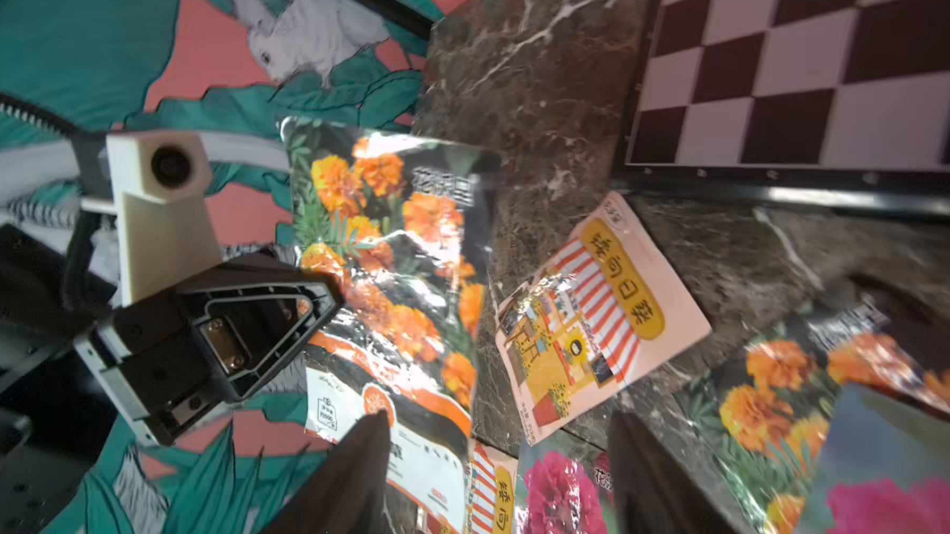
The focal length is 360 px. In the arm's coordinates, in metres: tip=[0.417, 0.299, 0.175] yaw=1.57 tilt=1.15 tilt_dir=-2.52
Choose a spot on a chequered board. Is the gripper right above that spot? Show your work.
Chequered board: at (830, 47)
Where the gripper would land: (737, 408)
Offset right in the image ≈ 0.080 m
Offset up in the image ≈ 0.138 m
Image right, in the arm's axes = (cos(yaw), sin(yaw)) = (cos(1.57), sin(1.57)) = (0.001, 1.000)
Image up, in the arm's axes = (-sin(yaw), cos(yaw)) = (-1.000, 0.001)
Move = offset right × image right + offset up × image up = 0.080 × (0.001, 1.000) + 0.138 × (-1.000, 0.001) = (-0.138, 0.080) m
New position = tip + move = (0.417, 0.299) + (-0.138, 0.080) = (0.279, 0.379) m
Length of the move = √((-0.138)² + 0.080²) = 0.160 m
Lined up (within 0.02 m)? 0.160 ≥ 0.02, so no
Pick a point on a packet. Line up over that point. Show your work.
Packet: at (603, 314)
Where the gripper would land: (737, 408)
Offset right in the image ≈ -0.074 m
Offset up in the image ≈ 0.053 m
Image right, in the arm's axes = (cos(yaw), sin(yaw)) = (cos(1.57), sin(1.57)) = (0.001, 1.000)
Image up, in the arm's axes = (-sin(yaw), cos(yaw)) = (-1.000, 0.001)
Move = offset right × image right + offset up × image up = -0.074 × (0.001, 1.000) + 0.053 × (-1.000, 0.001) = (-0.053, -0.074) m
New position = tip + move = (0.417, 0.299) + (-0.053, -0.074) = (0.364, 0.225) m
Length of the move = √((-0.053)² + (-0.074)²) = 0.091 m
Lined up already (within 0.02 m)? 0.091 ≥ 0.02, so no
